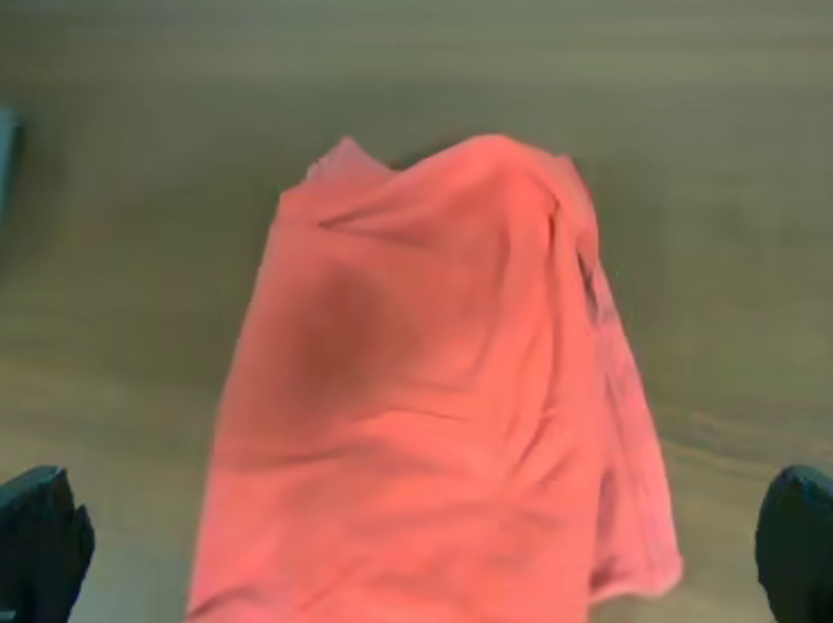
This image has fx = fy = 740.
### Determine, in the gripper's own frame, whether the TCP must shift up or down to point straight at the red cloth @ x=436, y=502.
down

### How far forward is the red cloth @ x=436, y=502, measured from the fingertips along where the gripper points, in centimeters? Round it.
21 centimeters

